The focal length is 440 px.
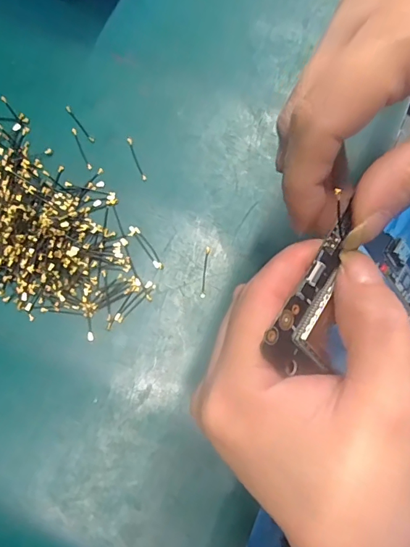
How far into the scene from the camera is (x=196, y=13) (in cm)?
27.8

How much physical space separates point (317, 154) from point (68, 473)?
0.625 feet

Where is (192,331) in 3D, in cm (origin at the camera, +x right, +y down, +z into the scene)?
(-0.7, 3.1, 23.1)

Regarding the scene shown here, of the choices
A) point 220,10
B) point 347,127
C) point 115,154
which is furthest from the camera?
point 220,10

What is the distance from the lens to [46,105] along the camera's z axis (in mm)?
253

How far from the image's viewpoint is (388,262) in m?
0.159

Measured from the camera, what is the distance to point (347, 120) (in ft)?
0.398

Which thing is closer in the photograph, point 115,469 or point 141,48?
point 115,469

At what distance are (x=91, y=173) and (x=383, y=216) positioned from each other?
0.166m

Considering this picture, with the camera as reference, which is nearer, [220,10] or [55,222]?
[55,222]

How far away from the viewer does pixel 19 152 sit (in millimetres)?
244

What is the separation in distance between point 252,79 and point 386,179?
158 millimetres

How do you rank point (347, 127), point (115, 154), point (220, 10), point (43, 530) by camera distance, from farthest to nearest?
point (220, 10)
point (115, 154)
point (43, 530)
point (347, 127)

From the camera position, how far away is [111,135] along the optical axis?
25.2 centimetres

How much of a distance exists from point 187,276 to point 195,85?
117 mm

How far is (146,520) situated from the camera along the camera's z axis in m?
0.215

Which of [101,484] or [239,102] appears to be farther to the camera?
[239,102]

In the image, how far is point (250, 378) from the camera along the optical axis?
0.417 ft

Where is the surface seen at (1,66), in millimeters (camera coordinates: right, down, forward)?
(-120, -122, 259)

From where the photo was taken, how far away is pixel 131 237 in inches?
9.41

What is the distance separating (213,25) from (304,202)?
195mm

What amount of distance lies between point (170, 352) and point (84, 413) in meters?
0.053

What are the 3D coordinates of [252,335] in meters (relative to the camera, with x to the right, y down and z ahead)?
(0.014, 0.019, 0.133)
